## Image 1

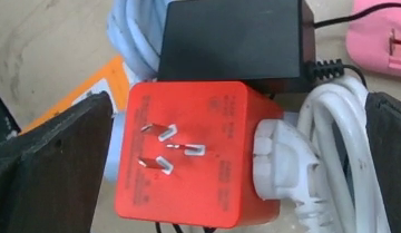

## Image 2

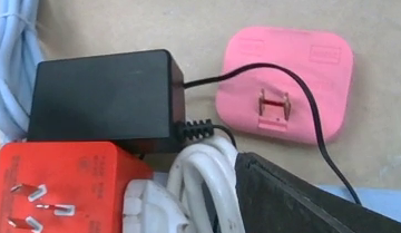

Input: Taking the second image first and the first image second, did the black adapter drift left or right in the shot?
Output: Right
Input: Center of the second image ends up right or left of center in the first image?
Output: Right
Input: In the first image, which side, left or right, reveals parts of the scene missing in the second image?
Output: Left
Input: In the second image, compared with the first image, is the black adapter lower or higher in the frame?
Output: Lower
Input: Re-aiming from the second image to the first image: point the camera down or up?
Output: Down
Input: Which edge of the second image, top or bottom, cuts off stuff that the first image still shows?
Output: Bottom
